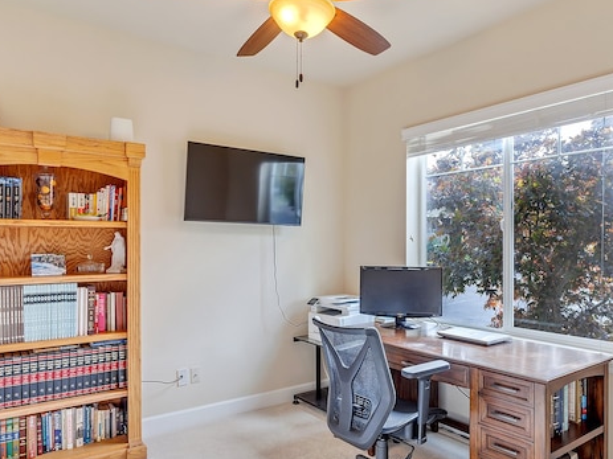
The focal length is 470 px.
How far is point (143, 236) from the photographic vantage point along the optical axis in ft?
10.5

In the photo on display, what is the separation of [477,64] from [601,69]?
0.78 m

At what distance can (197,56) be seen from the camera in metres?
3.45

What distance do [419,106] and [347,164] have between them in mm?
881

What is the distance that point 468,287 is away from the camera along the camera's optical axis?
3201mm

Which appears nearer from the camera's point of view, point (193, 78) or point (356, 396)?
point (356, 396)

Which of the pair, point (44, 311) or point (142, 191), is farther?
point (142, 191)

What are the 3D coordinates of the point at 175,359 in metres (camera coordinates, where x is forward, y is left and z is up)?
(3.26, 0.92, -0.91)

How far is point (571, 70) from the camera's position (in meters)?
2.59

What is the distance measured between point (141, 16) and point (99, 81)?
0.48 meters

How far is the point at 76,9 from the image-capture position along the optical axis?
2883 millimetres

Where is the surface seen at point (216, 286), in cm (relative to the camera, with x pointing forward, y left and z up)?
(347, 66, -42)

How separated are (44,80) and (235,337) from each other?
208cm

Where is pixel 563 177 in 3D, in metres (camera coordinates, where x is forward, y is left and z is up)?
(2.72, -1.50, 0.30)

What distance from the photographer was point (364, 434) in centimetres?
208

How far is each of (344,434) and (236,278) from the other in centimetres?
168

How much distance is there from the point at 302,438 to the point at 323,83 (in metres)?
2.81

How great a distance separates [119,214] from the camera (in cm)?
291

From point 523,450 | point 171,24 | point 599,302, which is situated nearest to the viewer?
point 523,450

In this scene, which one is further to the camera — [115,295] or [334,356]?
[115,295]

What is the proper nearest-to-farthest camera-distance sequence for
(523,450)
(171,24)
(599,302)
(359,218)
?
(523,450) < (599,302) < (171,24) < (359,218)

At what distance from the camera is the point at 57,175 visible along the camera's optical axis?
290 centimetres

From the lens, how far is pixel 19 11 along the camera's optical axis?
9.34ft
